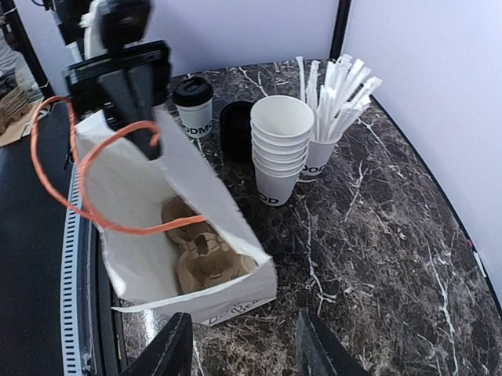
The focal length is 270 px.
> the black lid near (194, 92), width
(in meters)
approx. 0.079 meters
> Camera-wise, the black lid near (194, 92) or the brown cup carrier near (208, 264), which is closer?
the brown cup carrier
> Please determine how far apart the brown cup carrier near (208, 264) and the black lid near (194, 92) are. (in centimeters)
approx. 34.0 centimeters
